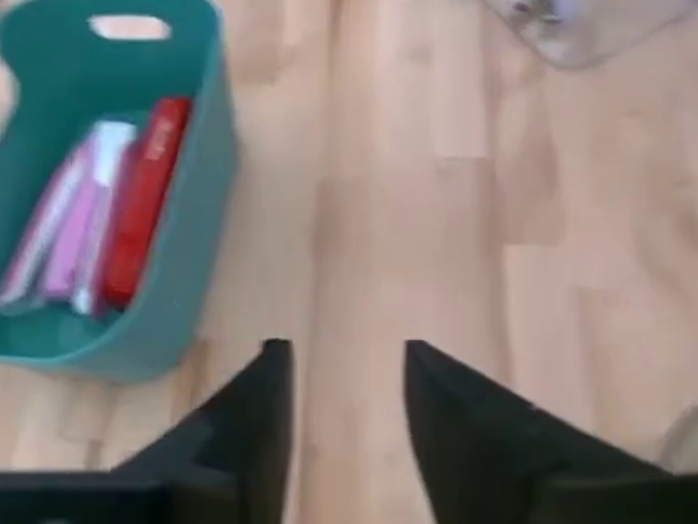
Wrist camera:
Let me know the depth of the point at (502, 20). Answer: 20.0 in.
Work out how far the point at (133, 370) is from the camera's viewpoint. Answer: 12.9 in.
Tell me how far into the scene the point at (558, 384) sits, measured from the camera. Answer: 14.2 in.
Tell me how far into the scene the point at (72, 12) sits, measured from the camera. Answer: 15.7 in.
